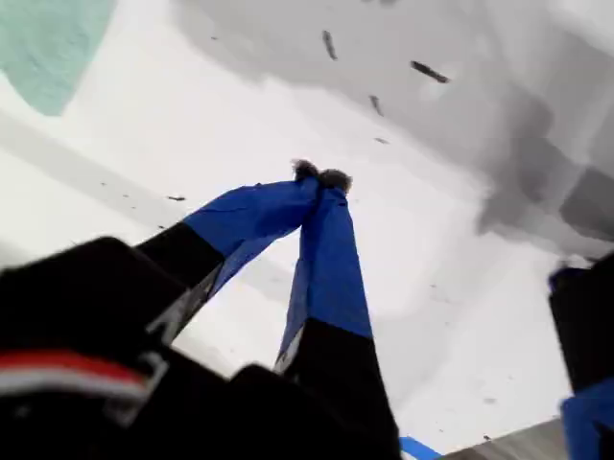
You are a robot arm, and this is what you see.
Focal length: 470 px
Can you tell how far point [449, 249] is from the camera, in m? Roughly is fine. 0.24 m
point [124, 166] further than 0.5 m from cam no
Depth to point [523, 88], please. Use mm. 182 mm
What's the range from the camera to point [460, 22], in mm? 174 mm
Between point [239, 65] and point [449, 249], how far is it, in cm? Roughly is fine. 14 cm
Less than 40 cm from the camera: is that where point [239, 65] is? yes
